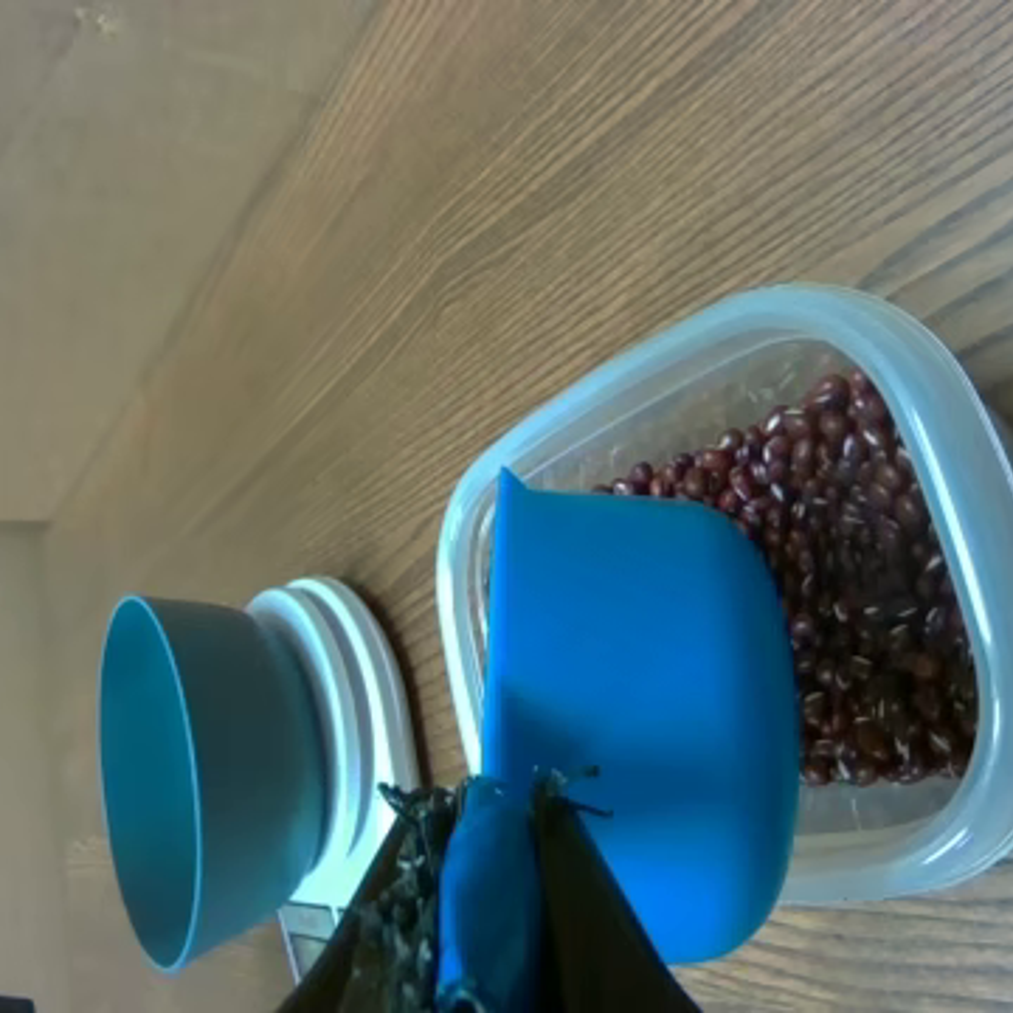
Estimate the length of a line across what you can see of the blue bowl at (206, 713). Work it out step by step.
Physical size ≈ 13.9 cm
Edges: (195, 602), (229, 935)
Size in pixels = sqrt((229 - 195)^2 + (935 - 602)^2) = 335 px
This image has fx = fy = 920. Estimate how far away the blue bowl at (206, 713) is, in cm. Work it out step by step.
Distance = focal length * physical size / size in pixels = 920 * 13.9 / 335 = 38.2 cm
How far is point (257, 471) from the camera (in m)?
0.57
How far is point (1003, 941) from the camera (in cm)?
21.1
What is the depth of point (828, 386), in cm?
20.3
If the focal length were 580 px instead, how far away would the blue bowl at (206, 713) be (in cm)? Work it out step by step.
Distance = focal length * physical size / size in pixels = 580 * 13.9 / 335 = 24.1 cm
